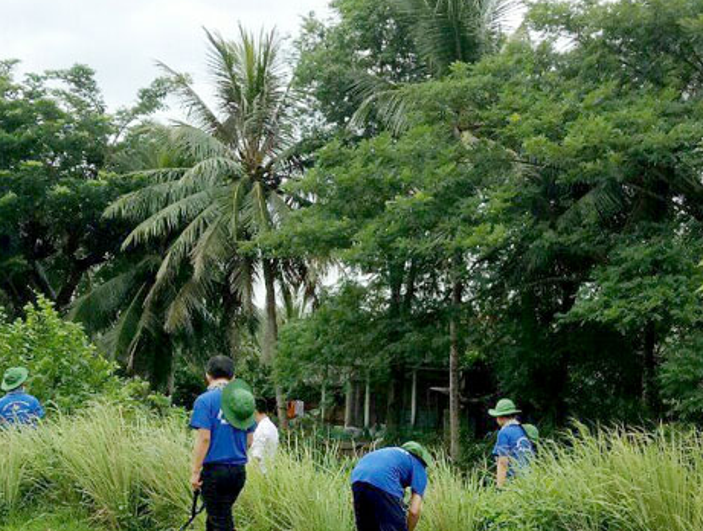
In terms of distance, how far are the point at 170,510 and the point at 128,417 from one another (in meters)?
3.60

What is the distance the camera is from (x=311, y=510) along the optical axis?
30.1 feet

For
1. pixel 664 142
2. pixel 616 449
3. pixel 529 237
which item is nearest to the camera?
pixel 616 449

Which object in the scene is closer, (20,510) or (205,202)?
(20,510)

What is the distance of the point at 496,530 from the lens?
28.6ft

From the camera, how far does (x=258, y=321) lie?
1473 inches

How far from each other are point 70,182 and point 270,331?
7.74 m

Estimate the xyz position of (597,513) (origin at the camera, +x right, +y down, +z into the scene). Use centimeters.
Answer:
(194, 196, 818)

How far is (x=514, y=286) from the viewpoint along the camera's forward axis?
2379 cm

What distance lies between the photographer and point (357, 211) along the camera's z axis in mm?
22719

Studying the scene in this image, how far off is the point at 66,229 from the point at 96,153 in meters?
2.67

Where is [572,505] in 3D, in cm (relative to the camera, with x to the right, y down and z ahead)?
(178, 193, 834)

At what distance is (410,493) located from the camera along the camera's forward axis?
797 cm

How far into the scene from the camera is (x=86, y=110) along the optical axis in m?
34.8

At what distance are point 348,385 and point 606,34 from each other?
11910 mm

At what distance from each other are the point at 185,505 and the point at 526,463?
337 cm

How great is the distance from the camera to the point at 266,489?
31.7ft

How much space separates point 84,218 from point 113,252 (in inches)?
85.6

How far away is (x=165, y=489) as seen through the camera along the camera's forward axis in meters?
10.5

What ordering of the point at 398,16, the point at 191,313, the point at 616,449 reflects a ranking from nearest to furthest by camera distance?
the point at 616,449
the point at 398,16
the point at 191,313

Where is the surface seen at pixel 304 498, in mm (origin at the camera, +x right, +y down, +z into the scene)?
(-420, 2058, 9288)

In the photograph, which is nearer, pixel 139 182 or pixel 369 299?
pixel 369 299

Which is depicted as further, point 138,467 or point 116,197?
point 116,197
